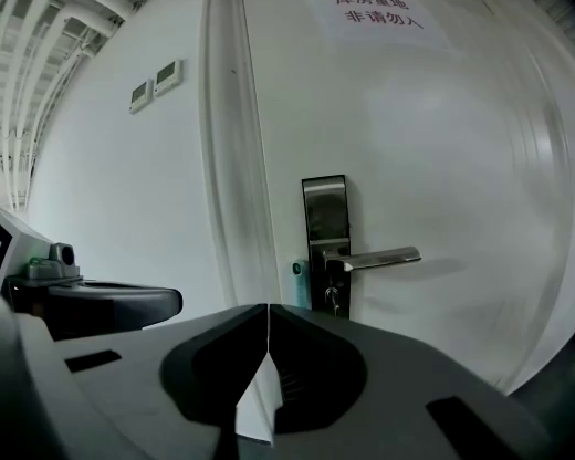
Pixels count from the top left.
Operator: How far does the metal lever handle @ (367,259) sit from the point @ (301,280), in millimeters?
Robot: about 119mm
Operator: Between the surface at (213,299) and the surface at (332,249), which is nearer the lens?
Robot: the surface at (332,249)
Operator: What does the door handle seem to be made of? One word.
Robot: Metal
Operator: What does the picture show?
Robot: A gripper's wide-angle view shows a white door with a metal lever handle, a sign with red Chinese writing above it, and two small devices on the white wall to the left.
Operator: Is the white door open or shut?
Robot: The door looks shut.
Operator: How much distance separates the camera from the metal lever handle @ (367,259), in millimeters?
Robot: about 270mm
Operator: How far does the point @ (301,280) lie from the point of view of this shot, in millimeters?
Robot: about 294mm
